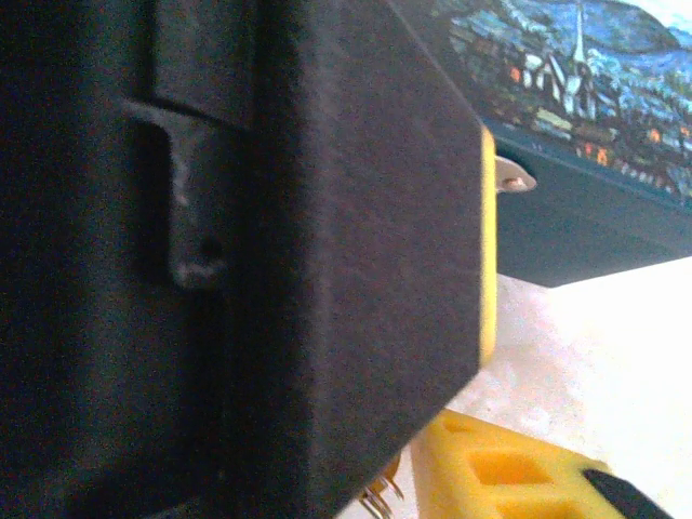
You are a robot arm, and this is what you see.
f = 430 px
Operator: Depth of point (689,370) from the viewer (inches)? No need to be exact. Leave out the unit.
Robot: 8
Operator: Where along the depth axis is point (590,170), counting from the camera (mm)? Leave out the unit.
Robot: 87
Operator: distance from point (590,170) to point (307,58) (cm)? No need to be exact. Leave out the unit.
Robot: 7
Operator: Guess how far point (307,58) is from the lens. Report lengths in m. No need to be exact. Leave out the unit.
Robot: 0.04
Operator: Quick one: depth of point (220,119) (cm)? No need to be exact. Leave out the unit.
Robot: 4
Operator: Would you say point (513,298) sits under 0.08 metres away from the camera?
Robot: no
